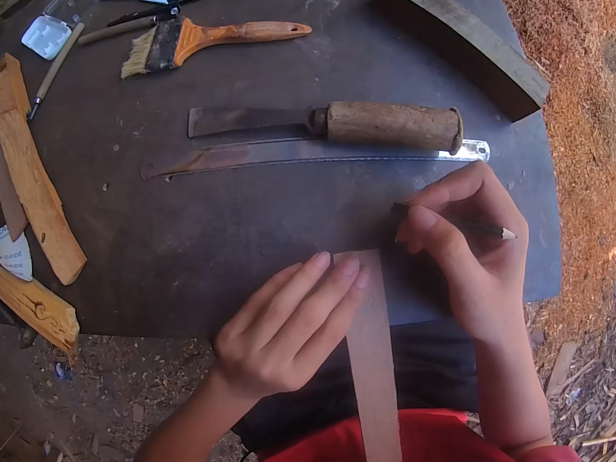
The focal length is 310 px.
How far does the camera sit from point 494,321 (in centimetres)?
17.2

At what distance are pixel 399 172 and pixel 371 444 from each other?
0.235 metres

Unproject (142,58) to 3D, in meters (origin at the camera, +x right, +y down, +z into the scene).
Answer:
(-0.157, -0.161, 0.225)

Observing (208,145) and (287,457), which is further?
(287,457)

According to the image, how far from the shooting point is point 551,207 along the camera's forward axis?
0.792 ft

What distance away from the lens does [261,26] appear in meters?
0.232

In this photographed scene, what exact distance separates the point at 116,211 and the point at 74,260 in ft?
0.192

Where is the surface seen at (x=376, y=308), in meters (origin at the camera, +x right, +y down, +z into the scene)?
(0.052, 0.058, 0.224)

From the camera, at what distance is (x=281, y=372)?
0.192m

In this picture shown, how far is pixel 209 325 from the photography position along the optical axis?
0.232 m

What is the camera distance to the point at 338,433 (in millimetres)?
311

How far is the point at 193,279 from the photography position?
23.1 cm

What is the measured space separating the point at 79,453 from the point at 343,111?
196.1cm

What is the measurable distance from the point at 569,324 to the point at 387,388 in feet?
4.438

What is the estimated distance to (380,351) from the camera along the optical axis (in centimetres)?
22.2

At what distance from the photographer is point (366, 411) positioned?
22.0 cm

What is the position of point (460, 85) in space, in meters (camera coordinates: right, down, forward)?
(0.141, -0.142, 0.246)

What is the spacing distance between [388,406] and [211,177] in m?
0.235

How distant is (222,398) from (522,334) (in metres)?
0.256
